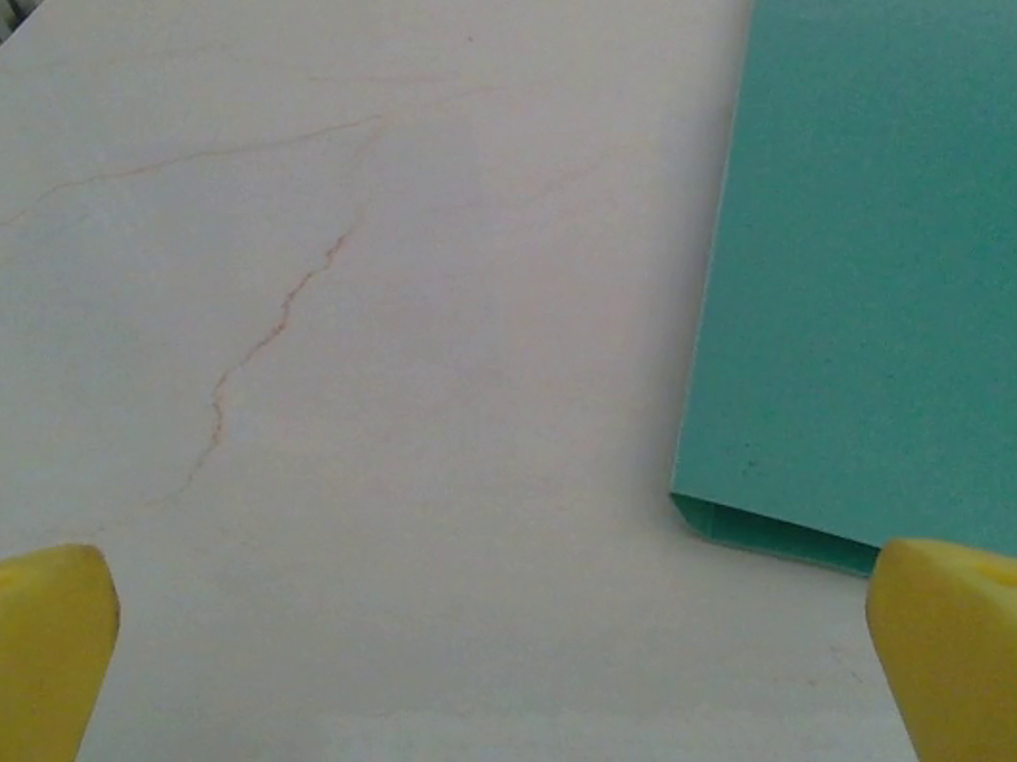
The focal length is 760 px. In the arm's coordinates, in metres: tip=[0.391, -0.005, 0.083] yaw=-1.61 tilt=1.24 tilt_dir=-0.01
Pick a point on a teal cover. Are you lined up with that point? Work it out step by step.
Teal cover: at (891, 377)
Where the gripper would land if it went straight down: (521, 747)
Offset right in the picture ~ 0.098 m
Offset up in the picture ~ 0.080 m
Picture right, in the arm's axes = (cos(yaw), sin(yaw)) = (cos(-1.61), sin(-1.61)) = (-0.039, -0.999)
Picture up, in the arm's axes = (-sin(yaw), cos(yaw)) = (0.999, -0.039)
Move = offset right * picture right + offset up * picture up = 0.098 * (-0.039, -0.999) + 0.080 * (0.999, -0.039) = (0.076, -0.101) m
Target = tip + move = (0.391, -0.005) + (0.076, -0.101) = (0.467, -0.106) m
Length of the move = sqrt(0.076**2 + (-0.101)**2) = 0.126 m
Lined up (within 0.02 m)? 0.126 >= 0.02, so no
